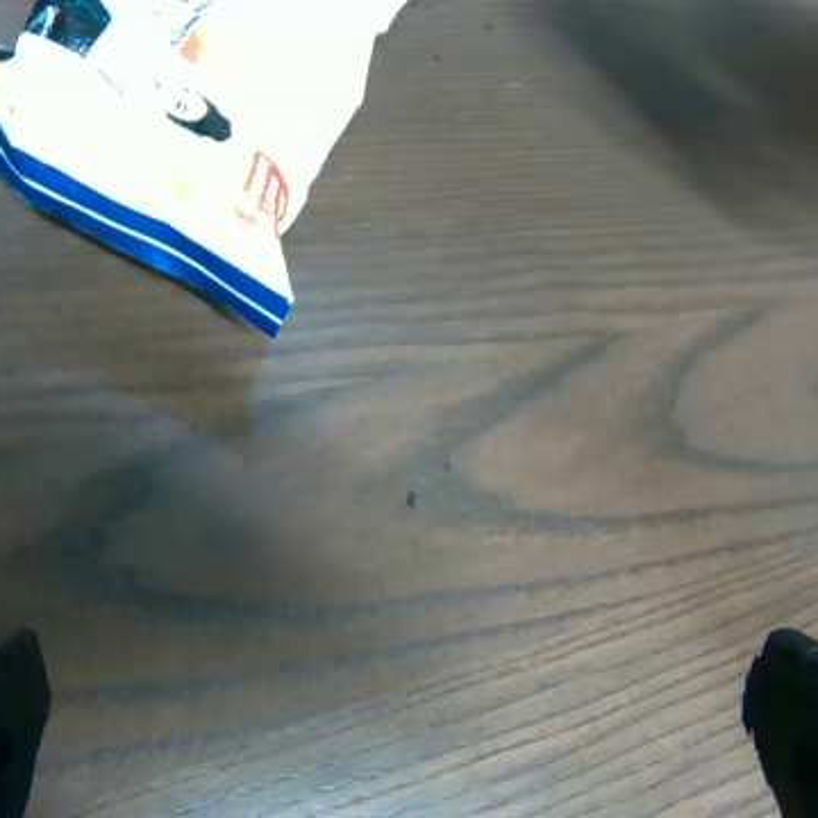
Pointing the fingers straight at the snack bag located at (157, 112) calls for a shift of 6.0 cm left and 5.8 cm up.
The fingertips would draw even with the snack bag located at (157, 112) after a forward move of 13.1 cm.
